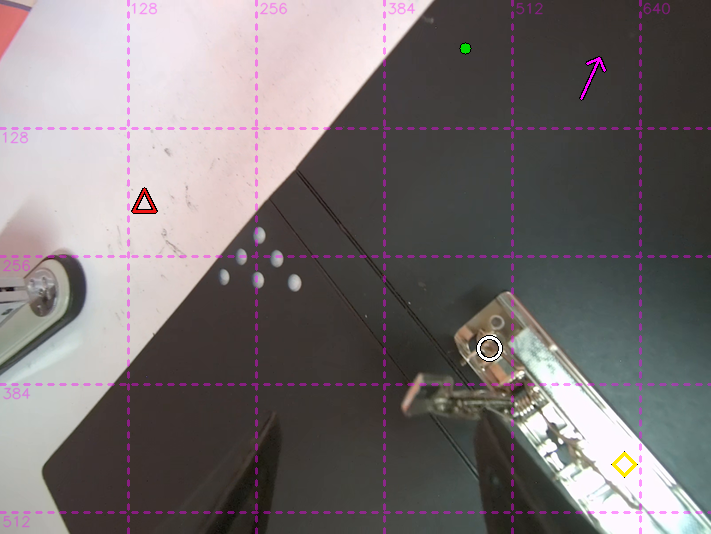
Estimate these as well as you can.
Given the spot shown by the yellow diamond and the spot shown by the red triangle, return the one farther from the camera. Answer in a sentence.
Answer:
Checking the spot shown by the yellow diamond against the spot shown by the red triangle, the farther from the camera turns out to be the spot shown by the red triangle.
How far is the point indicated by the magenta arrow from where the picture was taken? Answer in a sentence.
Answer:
The range from the camera to the point indicated by the magenta arrow is 105 mm.
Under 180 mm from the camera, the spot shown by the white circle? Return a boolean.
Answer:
true
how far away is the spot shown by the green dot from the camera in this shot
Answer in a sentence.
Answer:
From the viewpoint of this photo, the spot shown by the green dot is 122 mm away.
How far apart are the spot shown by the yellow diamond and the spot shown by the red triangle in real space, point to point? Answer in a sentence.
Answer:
Going straight from the spot shown by the yellow diamond to the spot shown by the red triangle covers 259 mm.
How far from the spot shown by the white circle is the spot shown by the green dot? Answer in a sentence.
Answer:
Between the spot shown by the green dot and the spot shown by the white circle, the distance is 117 mm.
